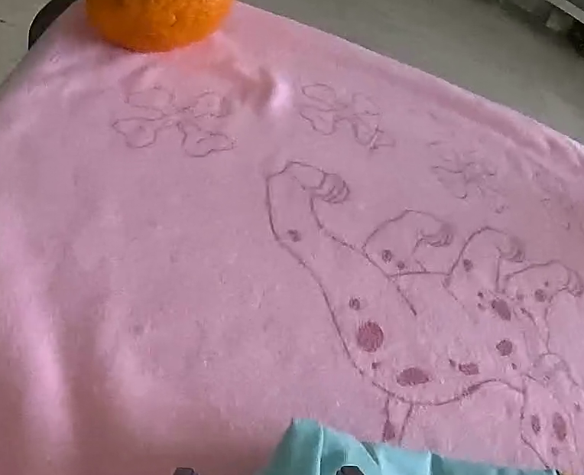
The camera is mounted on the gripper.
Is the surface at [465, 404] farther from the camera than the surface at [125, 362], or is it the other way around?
the surface at [465, 404]

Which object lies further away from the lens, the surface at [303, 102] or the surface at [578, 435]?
the surface at [303, 102]

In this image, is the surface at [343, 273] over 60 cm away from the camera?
nope

